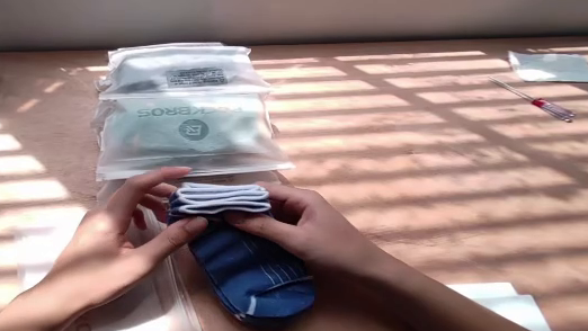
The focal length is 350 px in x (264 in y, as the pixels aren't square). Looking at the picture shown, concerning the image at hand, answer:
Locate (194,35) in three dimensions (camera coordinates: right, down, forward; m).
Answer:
(-0.161, -0.280, 0.537)

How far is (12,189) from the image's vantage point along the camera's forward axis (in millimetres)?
319

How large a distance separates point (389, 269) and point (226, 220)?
132mm

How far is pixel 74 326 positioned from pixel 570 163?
624mm

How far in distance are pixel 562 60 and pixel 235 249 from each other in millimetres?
714

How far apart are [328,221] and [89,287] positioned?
0.194 m

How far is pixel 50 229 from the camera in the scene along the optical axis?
0.307 meters

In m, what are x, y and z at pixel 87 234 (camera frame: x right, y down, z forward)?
(-0.154, 0.070, 0.238)

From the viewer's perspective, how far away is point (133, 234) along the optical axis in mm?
308

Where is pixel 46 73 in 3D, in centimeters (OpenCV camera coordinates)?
(-35.4, -17.6, 42.7)

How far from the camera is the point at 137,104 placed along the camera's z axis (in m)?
0.344

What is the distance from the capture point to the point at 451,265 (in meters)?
0.417

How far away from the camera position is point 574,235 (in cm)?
48.3

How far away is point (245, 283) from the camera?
0.980 ft

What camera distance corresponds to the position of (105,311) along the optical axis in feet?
0.921

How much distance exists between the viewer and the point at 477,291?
1.296ft

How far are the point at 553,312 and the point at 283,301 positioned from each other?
0.269m
